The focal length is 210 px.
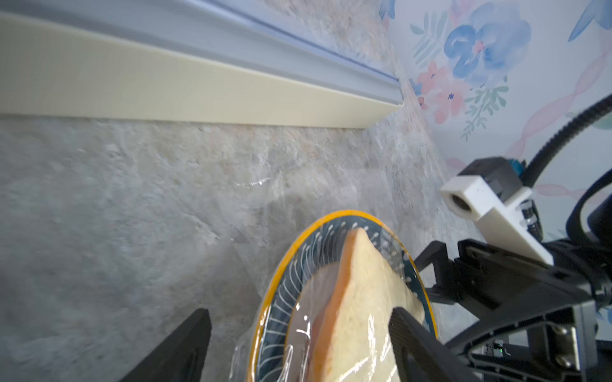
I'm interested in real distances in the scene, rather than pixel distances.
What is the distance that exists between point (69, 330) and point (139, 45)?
11.7 centimetres

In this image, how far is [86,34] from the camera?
0.078 m

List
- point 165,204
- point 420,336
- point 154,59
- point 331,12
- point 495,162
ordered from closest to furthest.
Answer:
point 420,336 → point 154,59 → point 165,204 → point 495,162 → point 331,12

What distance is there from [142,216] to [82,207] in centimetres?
2.5

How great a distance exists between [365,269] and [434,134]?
1.872 ft

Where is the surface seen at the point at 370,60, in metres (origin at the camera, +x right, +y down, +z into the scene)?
(0.130, -0.236, 0.405)

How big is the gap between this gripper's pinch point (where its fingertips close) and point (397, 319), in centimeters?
4.0

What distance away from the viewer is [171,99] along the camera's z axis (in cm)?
12.2

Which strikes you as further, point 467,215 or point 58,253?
point 467,215

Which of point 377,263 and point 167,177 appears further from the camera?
point 377,263

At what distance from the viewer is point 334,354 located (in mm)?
122

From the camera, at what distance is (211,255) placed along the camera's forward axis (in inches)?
5.35

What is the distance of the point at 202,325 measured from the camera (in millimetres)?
87

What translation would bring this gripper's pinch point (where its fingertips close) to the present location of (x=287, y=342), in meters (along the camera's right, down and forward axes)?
(-0.009, 0.030, 0.030)

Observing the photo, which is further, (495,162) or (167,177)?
(495,162)

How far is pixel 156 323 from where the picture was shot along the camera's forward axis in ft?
0.362

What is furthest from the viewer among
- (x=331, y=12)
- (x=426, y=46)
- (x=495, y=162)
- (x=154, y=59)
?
(x=426, y=46)

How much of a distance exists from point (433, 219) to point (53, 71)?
457 mm

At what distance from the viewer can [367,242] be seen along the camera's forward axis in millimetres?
175

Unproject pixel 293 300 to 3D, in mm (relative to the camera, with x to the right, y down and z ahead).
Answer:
(-5, 62, 133)

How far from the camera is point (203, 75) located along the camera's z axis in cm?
11.4

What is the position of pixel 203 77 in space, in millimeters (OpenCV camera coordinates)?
(-53, -59, 116)

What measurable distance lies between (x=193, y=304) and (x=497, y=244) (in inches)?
9.64

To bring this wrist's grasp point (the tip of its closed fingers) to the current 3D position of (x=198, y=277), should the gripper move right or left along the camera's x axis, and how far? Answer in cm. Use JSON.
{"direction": "left", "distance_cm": 6.1}

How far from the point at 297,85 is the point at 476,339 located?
0.688 feet

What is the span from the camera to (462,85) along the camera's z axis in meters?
0.521

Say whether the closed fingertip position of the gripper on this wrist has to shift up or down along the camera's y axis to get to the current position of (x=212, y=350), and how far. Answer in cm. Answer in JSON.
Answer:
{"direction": "down", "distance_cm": 3.3}
